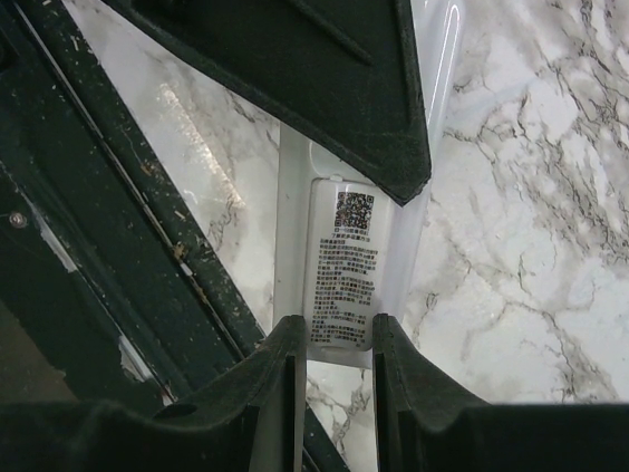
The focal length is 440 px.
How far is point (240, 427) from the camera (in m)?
0.061
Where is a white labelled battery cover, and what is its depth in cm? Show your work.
Position in the image: (350, 213)
Edges: (336, 346), (354, 183)
Span in pixels = sqrt((354 - 336)^2 + (346 - 183)^2) = 164 px
Real span: about 5.4 cm
Depth = focal length * real span / span in pixels = 440 * 5.4 / 164 = 14.5 cm
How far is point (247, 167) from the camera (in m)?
0.306
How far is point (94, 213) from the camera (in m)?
0.311
